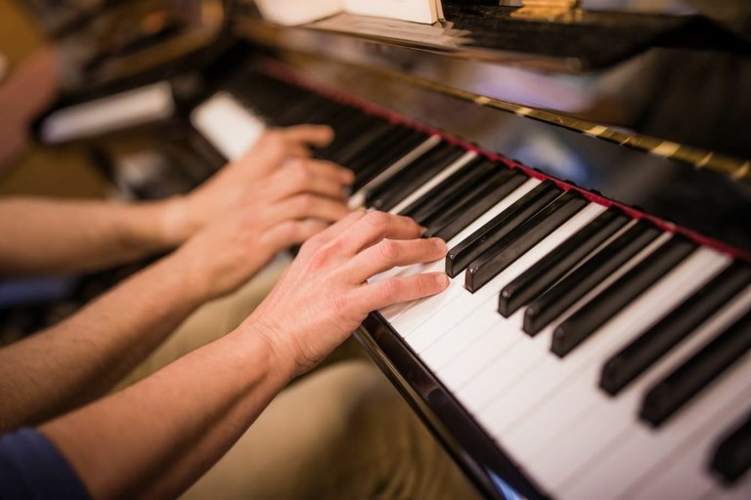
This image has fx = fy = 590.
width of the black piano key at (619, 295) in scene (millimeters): 13
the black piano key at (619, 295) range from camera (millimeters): 294
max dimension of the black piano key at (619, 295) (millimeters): 87
